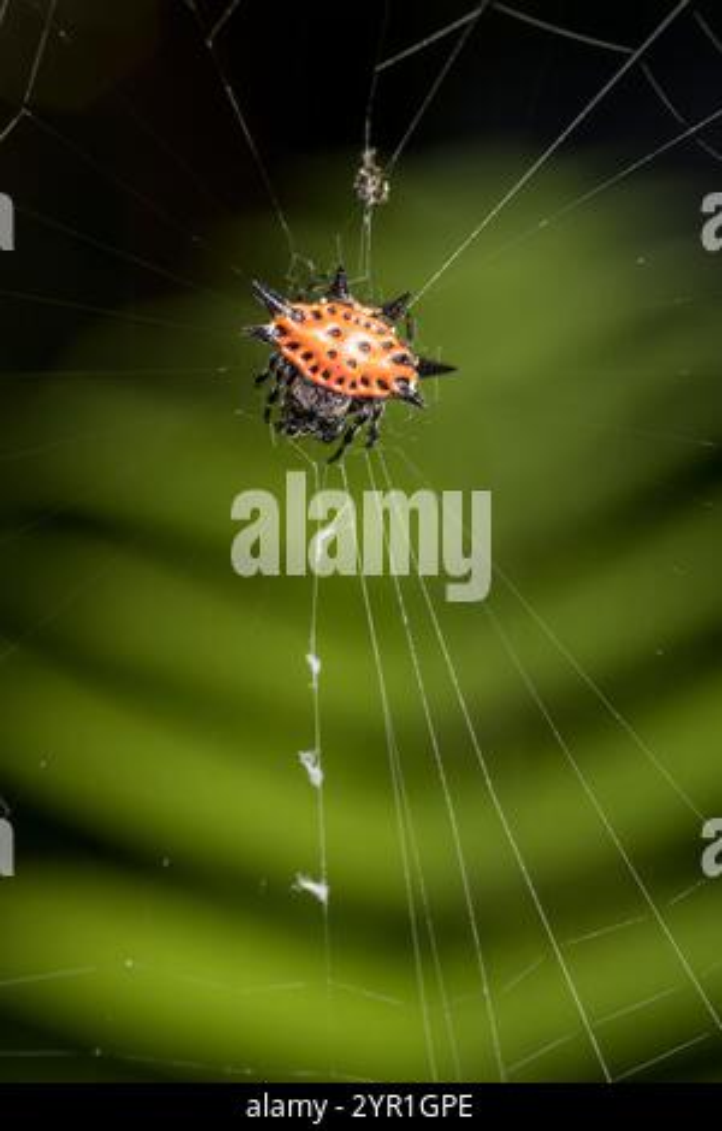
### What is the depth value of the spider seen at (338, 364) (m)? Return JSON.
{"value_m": 0.090}

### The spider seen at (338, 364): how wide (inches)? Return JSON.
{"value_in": 0.4}

